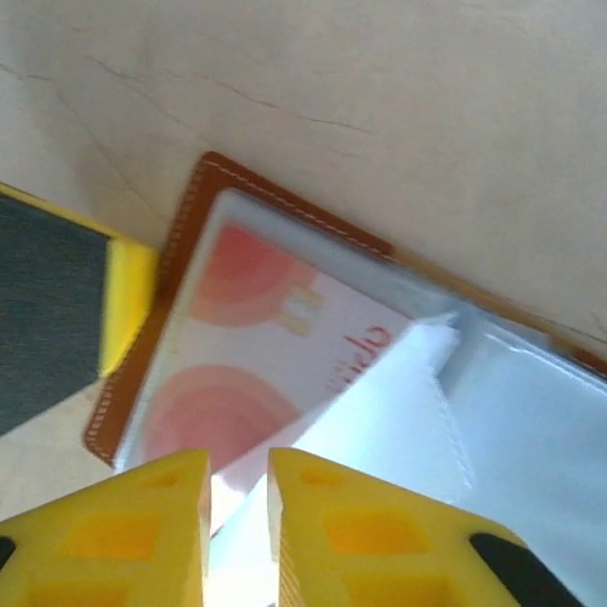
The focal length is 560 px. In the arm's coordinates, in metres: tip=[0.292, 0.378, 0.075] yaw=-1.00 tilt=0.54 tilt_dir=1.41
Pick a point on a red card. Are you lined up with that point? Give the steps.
Red card: at (250, 350)
Where the gripper would land: (321, 387)
Offset right in the picture ≈ -0.020 m
Offset up in the picture ≈ 0.007 m
Picture right, in the arm's axes = (cos(yaw), sin(yaw)) = (cos(-1.00), sin(-1.00)) = (0.540, -0.841)
Picture up, in the arm's axes = (-sin(yaw), cos(yaw)) = (0.841, 0.540)
Move = offset right × picture right + offset up × picture up = -0.020 × (0.540, -0.841) + 0.007 × (0.841, 0.540) = (-0.005, 0.021) m
Goal = tip + move = (0.292, 0.378) + (-0.005, 0.021) = (0.287, 0.399) m
Distance to move = √((-0.005)² + 0.021²) = 0.022 m
Lined up (within 0.02 m)? 0.022 ≥ 0.02, so no
